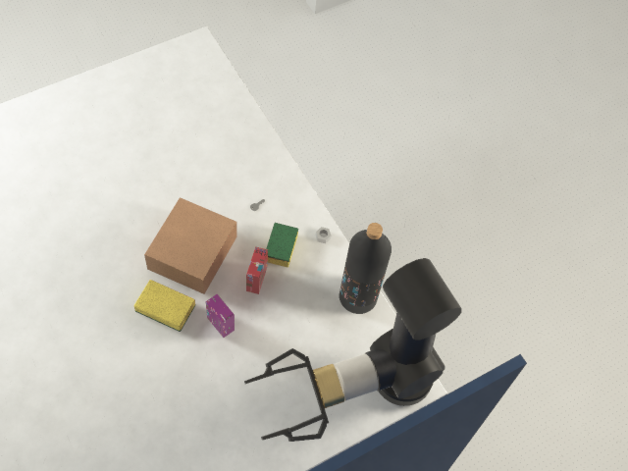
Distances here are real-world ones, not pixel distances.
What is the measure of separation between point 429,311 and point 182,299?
68.1 centimetres

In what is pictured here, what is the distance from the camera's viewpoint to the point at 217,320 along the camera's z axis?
6.466 feet

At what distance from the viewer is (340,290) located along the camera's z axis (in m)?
2.046

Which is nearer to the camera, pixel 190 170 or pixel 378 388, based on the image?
pixel 378 388

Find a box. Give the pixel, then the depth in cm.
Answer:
(220, 315), 194.8 cm

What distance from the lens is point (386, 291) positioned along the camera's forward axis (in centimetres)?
161.0

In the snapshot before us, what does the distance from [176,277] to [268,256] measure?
21.2 centimetres

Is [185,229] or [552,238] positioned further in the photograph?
[552,238]

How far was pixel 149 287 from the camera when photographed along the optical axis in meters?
2.033

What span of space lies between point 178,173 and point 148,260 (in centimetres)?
27.4

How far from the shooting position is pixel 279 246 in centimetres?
209.7

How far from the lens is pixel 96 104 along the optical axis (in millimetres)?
2299

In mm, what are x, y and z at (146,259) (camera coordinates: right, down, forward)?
(-371, 53, 2040)

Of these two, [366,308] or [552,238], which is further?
[552,238]

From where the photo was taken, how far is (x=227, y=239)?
206.2 cm

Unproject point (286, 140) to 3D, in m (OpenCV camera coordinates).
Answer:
(-0.095, -0.320, 3.106)

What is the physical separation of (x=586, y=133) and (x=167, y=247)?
1.771 metres

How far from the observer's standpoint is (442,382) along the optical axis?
8.929 feet
